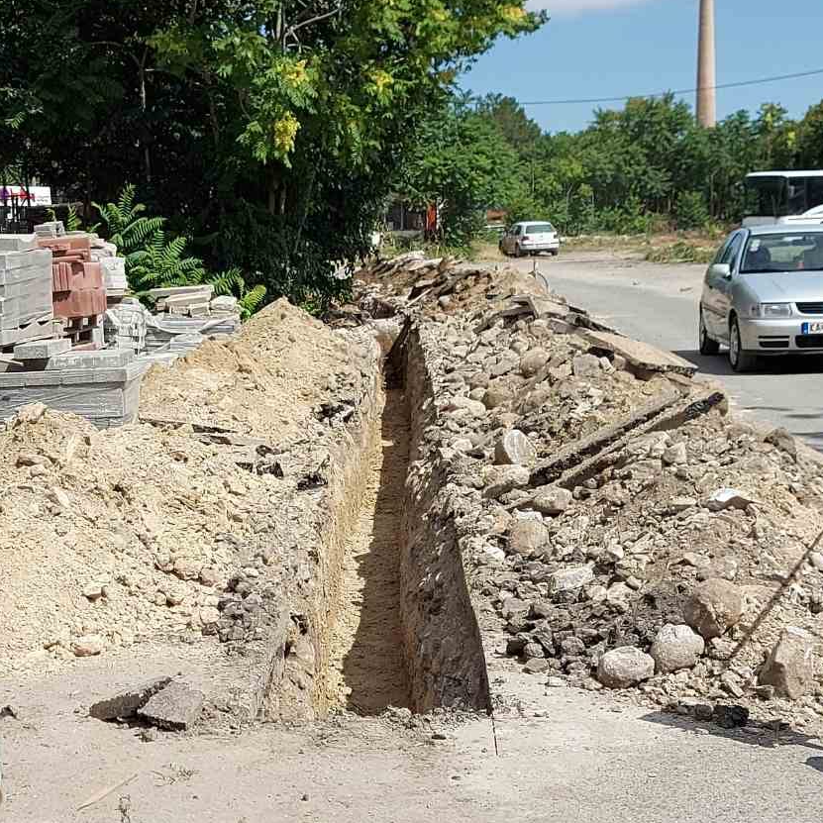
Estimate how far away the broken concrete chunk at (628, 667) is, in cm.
595.7
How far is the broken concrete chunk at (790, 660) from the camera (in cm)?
560.9
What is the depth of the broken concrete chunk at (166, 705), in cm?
555.9
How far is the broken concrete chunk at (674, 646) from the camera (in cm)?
597.7
